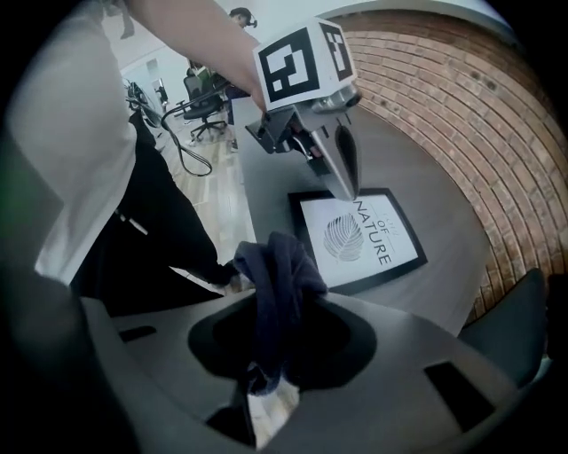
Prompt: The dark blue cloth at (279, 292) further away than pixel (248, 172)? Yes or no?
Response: No

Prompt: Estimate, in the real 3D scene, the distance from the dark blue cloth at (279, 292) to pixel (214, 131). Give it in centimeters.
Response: About 271.6 centimeters apart.

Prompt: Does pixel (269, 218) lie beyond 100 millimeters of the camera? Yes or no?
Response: Yes

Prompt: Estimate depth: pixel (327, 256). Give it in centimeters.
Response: 16.5 centimeters or so.

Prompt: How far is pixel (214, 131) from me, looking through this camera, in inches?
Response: It's about 75.0 inches away.

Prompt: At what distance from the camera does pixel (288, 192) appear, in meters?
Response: Around 0.220 meters.

